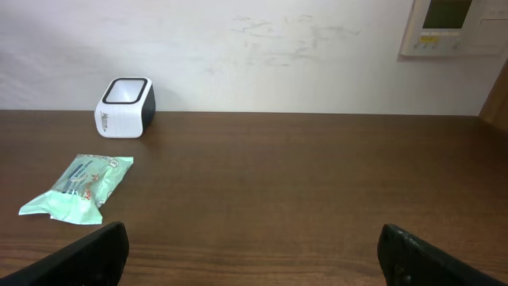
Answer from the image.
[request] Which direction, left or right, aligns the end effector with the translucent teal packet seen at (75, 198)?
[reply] left
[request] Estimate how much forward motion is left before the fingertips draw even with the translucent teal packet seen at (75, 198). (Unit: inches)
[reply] 6.9 in
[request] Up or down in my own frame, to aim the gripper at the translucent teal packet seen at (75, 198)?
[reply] down
